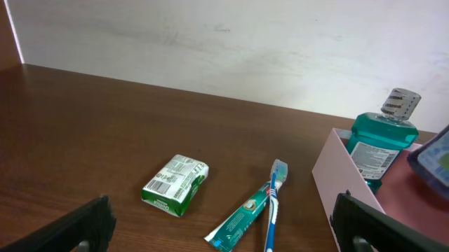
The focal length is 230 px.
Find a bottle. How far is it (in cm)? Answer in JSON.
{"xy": [386, 133], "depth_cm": 30.3}
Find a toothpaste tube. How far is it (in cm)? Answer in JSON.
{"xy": [223, 237], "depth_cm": 25.7}
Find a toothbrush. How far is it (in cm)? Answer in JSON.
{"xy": [279, 170], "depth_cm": 34.2}
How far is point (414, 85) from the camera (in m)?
0.582
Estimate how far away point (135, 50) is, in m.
0.575
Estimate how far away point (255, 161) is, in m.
0.404
